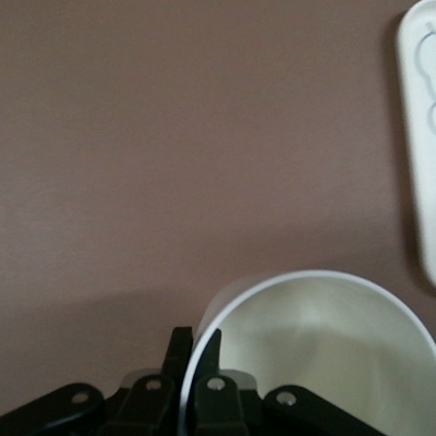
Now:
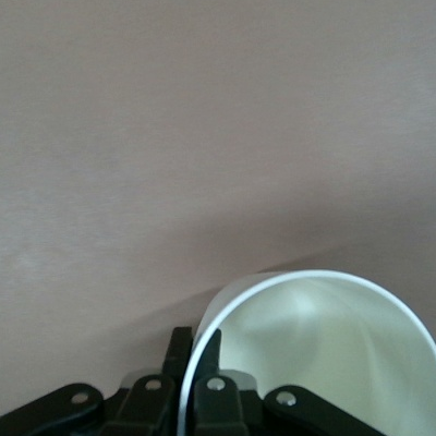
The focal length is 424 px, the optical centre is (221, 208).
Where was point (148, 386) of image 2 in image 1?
on the gripper
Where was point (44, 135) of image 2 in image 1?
out of view
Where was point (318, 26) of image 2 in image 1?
[39, 248]
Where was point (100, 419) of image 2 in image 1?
on the gripper
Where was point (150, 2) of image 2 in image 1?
out of view
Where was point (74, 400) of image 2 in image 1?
on the gripper
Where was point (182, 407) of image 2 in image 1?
moved
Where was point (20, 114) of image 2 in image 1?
out of view
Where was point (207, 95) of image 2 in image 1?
out of view
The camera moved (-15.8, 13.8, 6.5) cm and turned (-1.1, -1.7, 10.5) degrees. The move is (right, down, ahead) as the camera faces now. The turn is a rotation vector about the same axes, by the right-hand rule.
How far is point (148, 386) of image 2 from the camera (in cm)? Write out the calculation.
Match in image 1: it moves with the camera, so can't triangulate
Depth ≈ 11.8 cm
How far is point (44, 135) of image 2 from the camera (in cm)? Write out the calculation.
Match in image 1: out of view, so can't triangulate
Depth ≈ 21.1 cm
